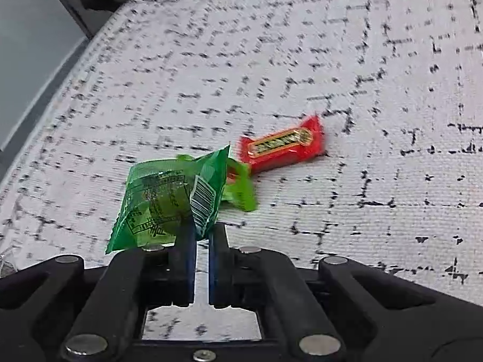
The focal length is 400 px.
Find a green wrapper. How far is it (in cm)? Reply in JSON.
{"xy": [164, 192], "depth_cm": 14.6}
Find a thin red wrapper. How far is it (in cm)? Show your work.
Position in the image: (294, 145)
Edges: (277, 132), (287, 164)
Size in pixels = √((287 - 277)² + (164 - 132)²) = 34 px
Physical size ≈ 2.6 cm
Depth = focal length · physical size / size in pixels = 400 · 2.6 / 34 = 30.6 cm
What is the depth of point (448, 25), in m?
0.282
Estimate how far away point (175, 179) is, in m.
0.147
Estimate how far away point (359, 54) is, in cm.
32.3
